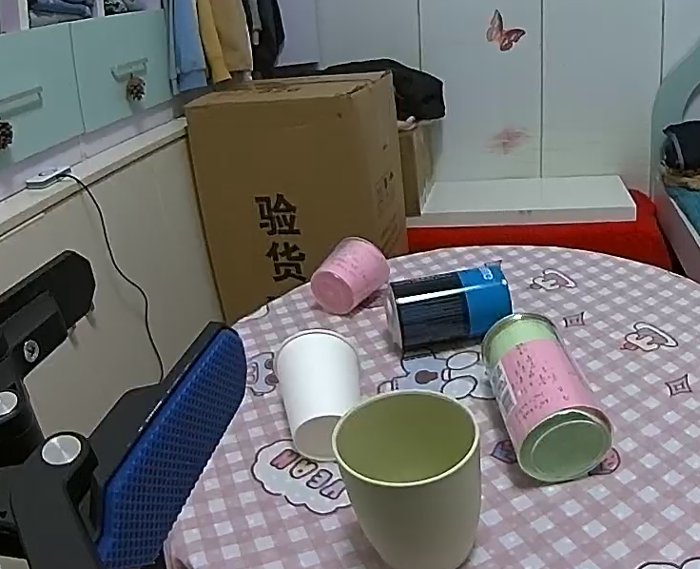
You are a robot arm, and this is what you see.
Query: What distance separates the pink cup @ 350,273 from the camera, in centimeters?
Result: 62.9 centimeters
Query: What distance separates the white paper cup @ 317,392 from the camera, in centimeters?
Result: 43.9 centimeters
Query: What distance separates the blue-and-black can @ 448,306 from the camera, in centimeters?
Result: 53.5 centimeters
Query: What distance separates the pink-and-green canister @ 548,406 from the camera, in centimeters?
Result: 37.2 centimeters
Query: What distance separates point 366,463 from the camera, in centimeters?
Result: 33.9 centimeters
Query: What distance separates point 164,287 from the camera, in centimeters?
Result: 132.7 centimeters
